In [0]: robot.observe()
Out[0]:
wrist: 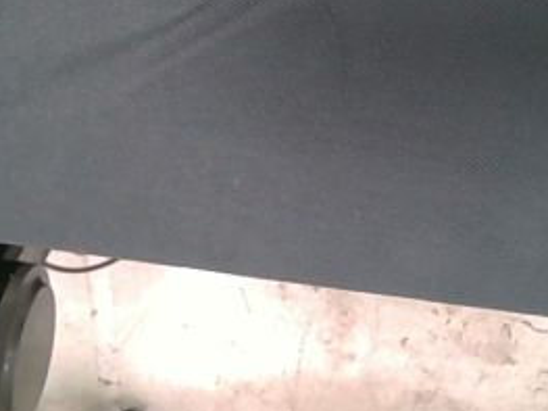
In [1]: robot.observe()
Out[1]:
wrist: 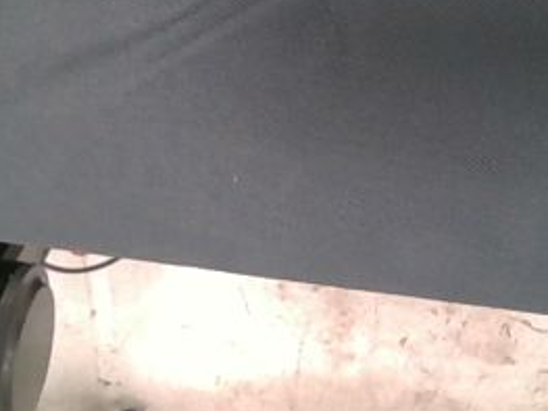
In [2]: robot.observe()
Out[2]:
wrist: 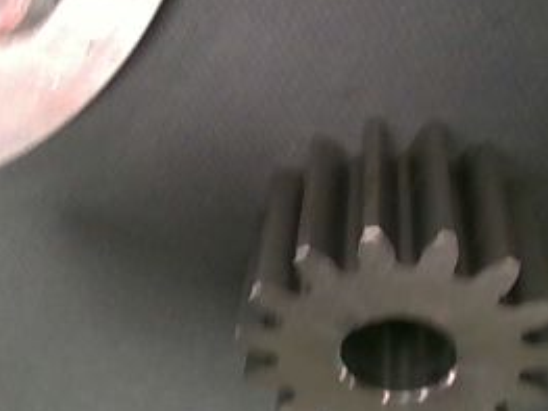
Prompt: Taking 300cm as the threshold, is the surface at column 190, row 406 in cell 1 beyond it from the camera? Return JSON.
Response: {"estimate": false}

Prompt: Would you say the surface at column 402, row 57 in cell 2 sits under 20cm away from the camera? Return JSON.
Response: {"estimate": true}

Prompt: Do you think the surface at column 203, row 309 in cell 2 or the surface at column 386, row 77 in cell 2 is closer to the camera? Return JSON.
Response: {"estimate": "surface at column 386, row 77 in cell 2"}

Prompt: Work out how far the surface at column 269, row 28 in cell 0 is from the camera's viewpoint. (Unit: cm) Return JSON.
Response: {"estimate_cm": 17.4}

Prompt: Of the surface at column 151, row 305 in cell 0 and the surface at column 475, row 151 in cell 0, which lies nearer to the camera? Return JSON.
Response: {"estimate": "surface at column 475, row 151 in cell 0"}

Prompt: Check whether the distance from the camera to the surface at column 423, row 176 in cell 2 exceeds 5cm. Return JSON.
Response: {"estimate": true}

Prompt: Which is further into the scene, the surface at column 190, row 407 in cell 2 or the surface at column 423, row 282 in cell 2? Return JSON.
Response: {"estimate": "surface at column 190, row 407 in cell 2"}

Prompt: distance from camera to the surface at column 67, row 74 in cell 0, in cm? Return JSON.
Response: {"estimate_cm": 18.7}

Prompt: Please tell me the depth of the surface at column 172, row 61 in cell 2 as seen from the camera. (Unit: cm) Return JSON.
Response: {"estimate_cm": 11.0}

